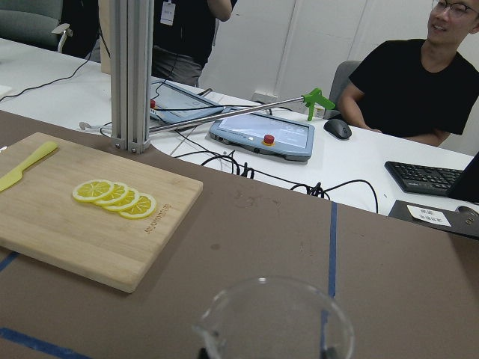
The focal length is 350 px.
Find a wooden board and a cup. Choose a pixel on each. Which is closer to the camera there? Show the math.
Wooden board: at (82, 238), depth ≈ 44.3 cm
Cup: at (266, 317), depth ≈ 36.8 cm
Compare the depths: 36.8 < 44.3
Closer to the camera: cup
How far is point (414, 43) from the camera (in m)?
1.41
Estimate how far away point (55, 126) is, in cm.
69.4
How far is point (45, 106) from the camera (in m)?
0.98
